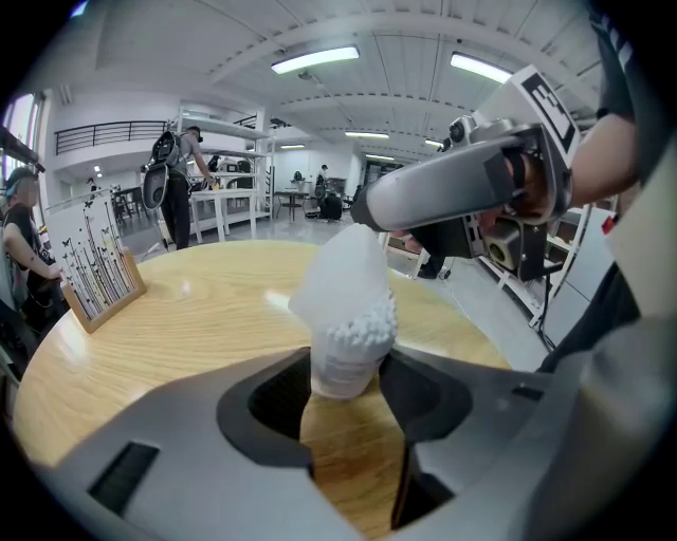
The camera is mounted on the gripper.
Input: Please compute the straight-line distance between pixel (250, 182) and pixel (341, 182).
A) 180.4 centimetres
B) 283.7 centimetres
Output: B
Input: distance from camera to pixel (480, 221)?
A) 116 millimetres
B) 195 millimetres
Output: A
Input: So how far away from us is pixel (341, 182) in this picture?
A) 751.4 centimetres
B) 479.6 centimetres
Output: B
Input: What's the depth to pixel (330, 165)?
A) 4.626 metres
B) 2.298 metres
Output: A
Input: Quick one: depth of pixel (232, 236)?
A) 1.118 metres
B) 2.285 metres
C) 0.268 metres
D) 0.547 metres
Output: B
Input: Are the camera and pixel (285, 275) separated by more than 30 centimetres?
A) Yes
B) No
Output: B
